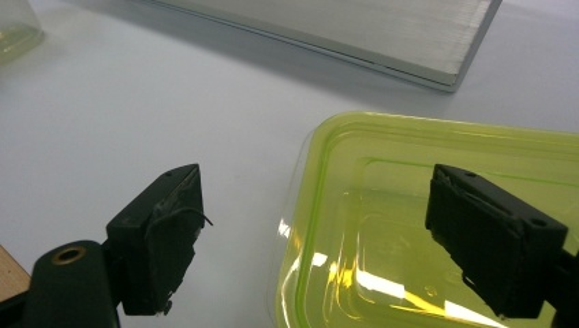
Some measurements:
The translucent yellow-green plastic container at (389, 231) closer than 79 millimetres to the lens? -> no
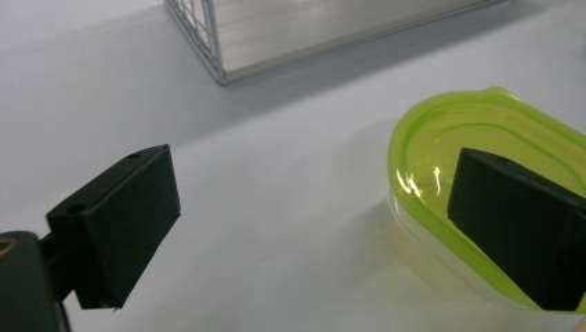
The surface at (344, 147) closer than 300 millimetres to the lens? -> yes
